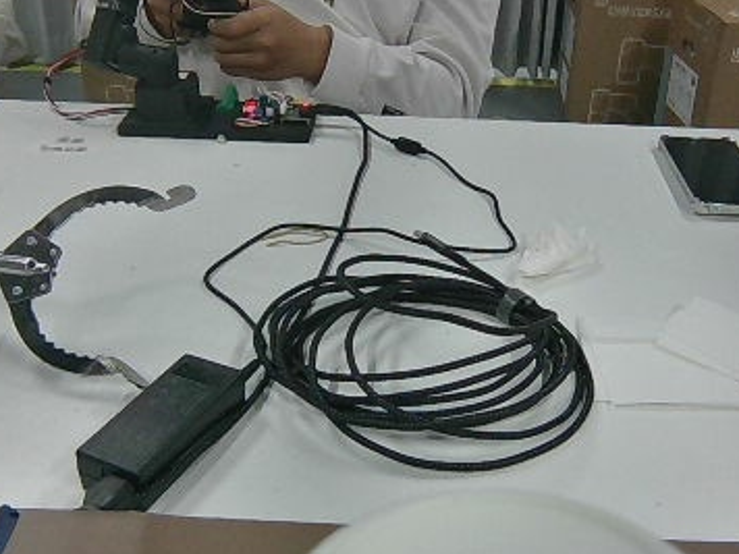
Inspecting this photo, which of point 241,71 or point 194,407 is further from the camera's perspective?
point 241,71

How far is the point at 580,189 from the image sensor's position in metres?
0.898

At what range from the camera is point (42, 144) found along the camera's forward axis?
978mm

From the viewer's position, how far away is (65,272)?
76.6cm

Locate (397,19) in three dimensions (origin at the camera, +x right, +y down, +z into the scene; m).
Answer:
(0.038, -0.343, 1.286)

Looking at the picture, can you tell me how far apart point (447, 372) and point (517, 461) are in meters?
0.091

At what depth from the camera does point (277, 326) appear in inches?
26.53

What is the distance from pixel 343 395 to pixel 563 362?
153 mm

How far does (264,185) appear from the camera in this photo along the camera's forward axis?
903 millimetres

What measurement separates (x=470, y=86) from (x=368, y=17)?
6.46 inches

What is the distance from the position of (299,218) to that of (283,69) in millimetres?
383

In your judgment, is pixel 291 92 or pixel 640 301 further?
pixel 291 92

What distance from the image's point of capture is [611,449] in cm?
58.9

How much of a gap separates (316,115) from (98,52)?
0.229 metres

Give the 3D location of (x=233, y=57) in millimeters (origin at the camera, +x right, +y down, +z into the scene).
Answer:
(-157, -255, 1128)

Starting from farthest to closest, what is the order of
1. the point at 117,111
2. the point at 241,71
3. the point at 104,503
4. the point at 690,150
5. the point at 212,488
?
the point at 241,71, the point at 117,111, the point at 690,150, the point at 212,488, the point at 104,503

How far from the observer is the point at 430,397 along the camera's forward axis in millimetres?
606

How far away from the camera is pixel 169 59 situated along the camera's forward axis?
99.0cm

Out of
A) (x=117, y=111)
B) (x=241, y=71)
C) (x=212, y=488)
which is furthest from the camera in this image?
(x=241, y=71)

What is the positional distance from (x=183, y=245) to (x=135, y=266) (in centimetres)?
4.8

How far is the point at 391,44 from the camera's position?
4.242ft

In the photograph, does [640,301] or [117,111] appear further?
[117,111]

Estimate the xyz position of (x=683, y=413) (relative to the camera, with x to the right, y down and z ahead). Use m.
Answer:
(0.204, 0.089, 0.618)
